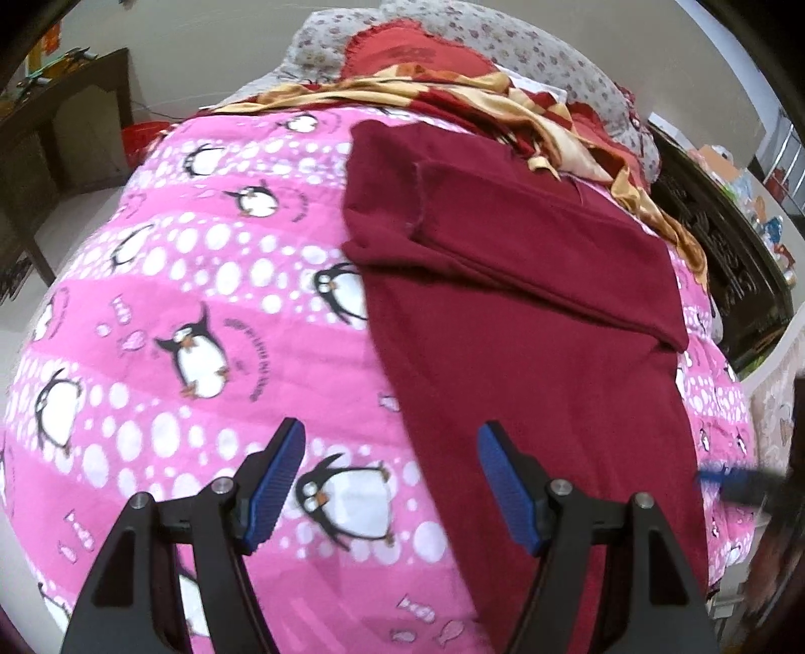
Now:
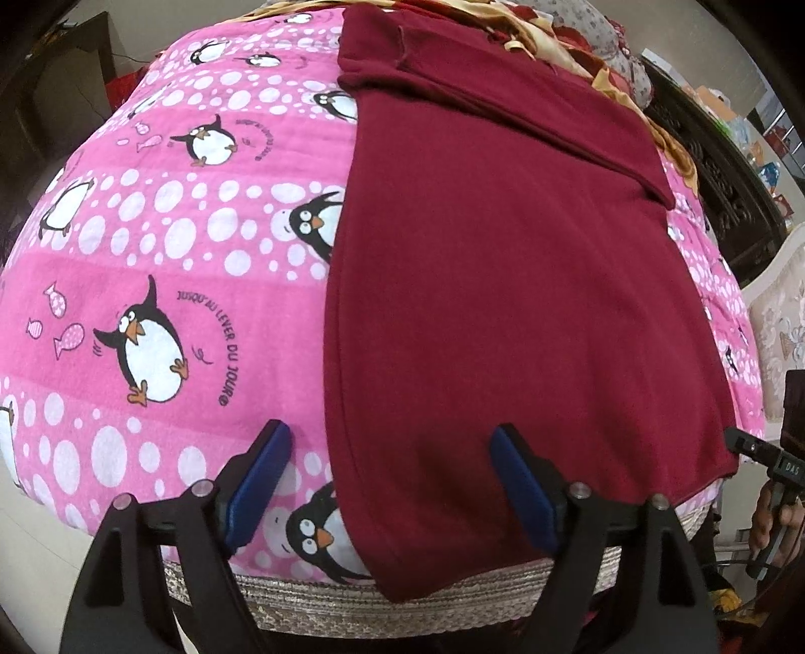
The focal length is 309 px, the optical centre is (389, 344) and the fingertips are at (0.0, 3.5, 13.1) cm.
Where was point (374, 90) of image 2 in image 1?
[382, 273]
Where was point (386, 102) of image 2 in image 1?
[396, 296]
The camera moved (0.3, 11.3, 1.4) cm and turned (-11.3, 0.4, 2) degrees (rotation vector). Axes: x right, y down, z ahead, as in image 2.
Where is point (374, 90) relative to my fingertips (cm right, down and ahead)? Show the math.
Match in image 1: (382, 273)
Lens distortion: too large to triangulate
Depth by eye ≈ 18.4 cm
Right of the camera ≈ -1.2 cm
Down from the camera ≈ -20.2 cm
Offset = (right, down, depth) − fingertips = (-1.2, -20.2, 18.4) − (0.0, 3.5, 13.1) = (-1.2, -23.7, 5.3) cm
Is that point where the fingertips would close? no
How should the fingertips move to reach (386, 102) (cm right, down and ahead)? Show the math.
Match in image 1: (396, 296)
Lens distortion: too large to triangulate
Depth by eye ≈ 18.6 cm
Right of the camera ≈ -0.2 cm
Down from the camera ≈ -18.8 cm
Offset = (right, down, depth) − fingertips = (-0.2, -18.8, 18.6) − (0.0, 3.5, 13.1) = (-0.2, -22.3, 5.5) cm
Is that point where the fingertips would close? no
